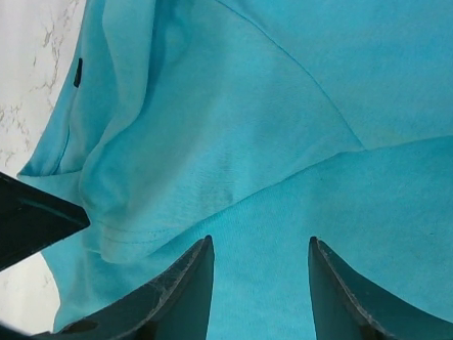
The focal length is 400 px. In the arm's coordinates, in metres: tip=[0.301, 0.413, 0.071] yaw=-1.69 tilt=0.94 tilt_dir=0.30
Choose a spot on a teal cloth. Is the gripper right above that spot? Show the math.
Teal cloth: at (386, 102)
Spot straight below the gripper: (314, 232)
Gap right in the image ≈ 0.035 m
Gap up in the image ≈ 0.058 m
Image right, in the arm's axes = (cos(yaw), sin(yaw)) = (cos(-1.69), sin(-1.69)) = (-0.119, -0.993)
Image up, in the arm's axes = (-sin(yaw), cos(yaw)) = (0.993, -0.119)
Move = gap right * image right + gap up * image up = 0.035 * (-0.119, -0.993) + 0.058 * (0.993, -0.119) = (0.053, -0.042) m
Goal = tip + move = (0.301, 0.413) + (0.053, -0.042) = (0.354, 0.371) m
Distance to move = sqrt(0.053^2 + (-0.042)^2) = 0.068 m
Lined up (within 0.02 m)? 0.068 >= 0.02, so no
